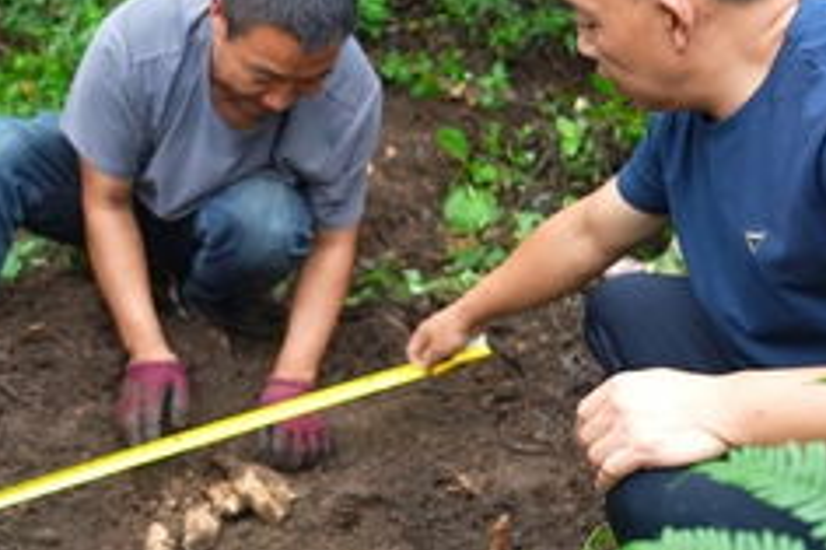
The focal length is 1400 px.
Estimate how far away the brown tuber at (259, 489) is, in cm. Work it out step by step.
Edge pixels: (240, 463), (283, 520)
Physical size ≈ 15.2 cm
Size in pixels = √((283 - 240)² + (520 - 463)²) = 71 px
Depth = focal length × physical size / size in pixels = 1400 × 15.2 / 71 = 299.7 cm
